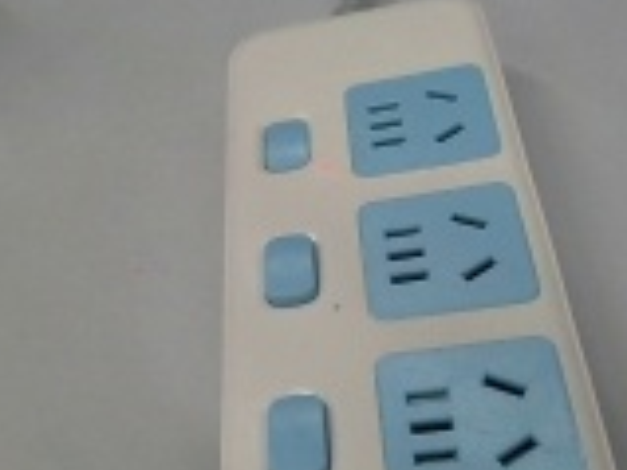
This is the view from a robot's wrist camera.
Q1. Need depth of the spot at pixel (x=171, y=195) from the camera. Reply in plain English.
A1. Depth: 10.1in.

Q2. If I drew a straight line from the spot at pixel (x=171, y=195) to the spot at pixel (x=534, y=167), how long would it be? Reply in plain English.
A2. It comes to 4.0in.

Q3. What's the as-the-crow-flies distance from the spot at pixel (x=605, y=88) to the spot at pixel (x=380, y=100)? Reply in plain English.
A3. That's roughly 2.8in.

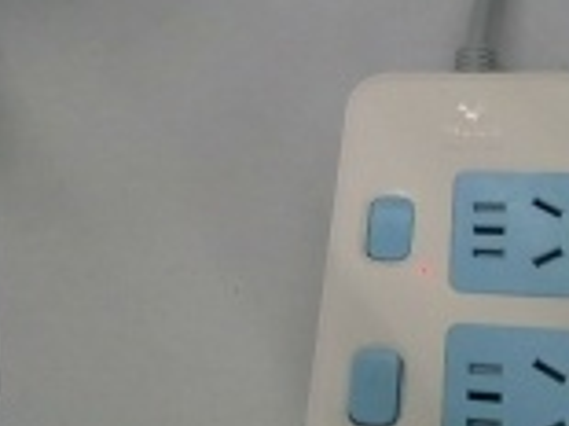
Q4. Need depth of the spot at pixel (x=412, y=369) from the camera. Reply in plain English.
A4. Depth: 7.4in.

Q5. If I drew a straight line from the spot at pixel (x=394, y=258) to the spot at pixel (x=350, y=130), how long would it be? Reply in plain English.
A5. It comes to 1.7in.

Q6. What's the as-the-crow-flies distance from the spot at pixel (x=115, y=112) to the spot at pixel (x=423, y=20)? Reply in plain English.
A6. That's roughly 4.4in.

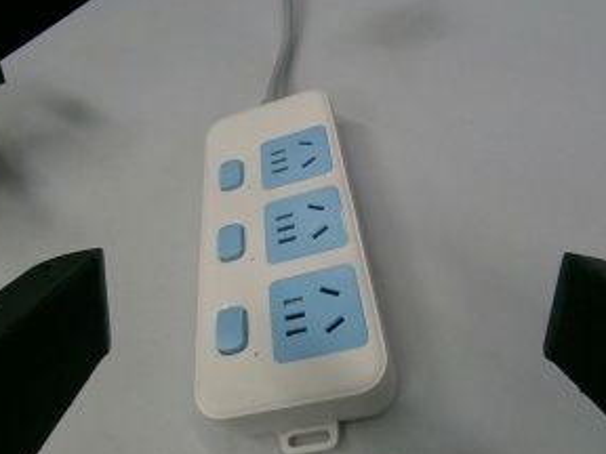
Q7. Need depth of the spot at pixel (x=518, y=431) from the camera. Reply in plain English.
A7. Depth: 6.0in.

Q8. If I drew a straight line from the spot at pixel (x=594, y=129) to the spot at pixel (x=188, y=278), how long would it be? Reply in plain English.
A8. It comes to 8.1in.

Q9. What's the as-the-crow-flies distance from the spot at pixel (x=522, y=240) to the spot at pixel (x=459, y=450)? Reply in plain English.
A9. That's roughly 3.4in.

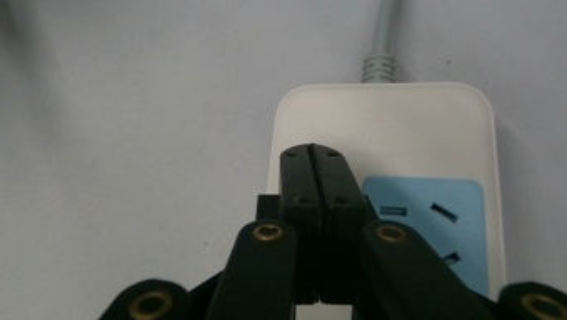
Q10. Need depth of the spot at pixel (x=289, y=5) from the camera. Reply in plain English.
A10. Depth: 7.0in.

Q11. If I drew a straight line from the spot at pixel (x=289, y=5) to the spot at pixel (x=69, y=244), how long would it be? Reply in plain English.
A11. It comes to 6.1in.

Q12. What's the as-the-crow-flies distance from the spot at pixel (x=539, y=162) to the spot at pixel (x=321, y=204)? Reply in plain English.
A12. That's roughly 4.0in.

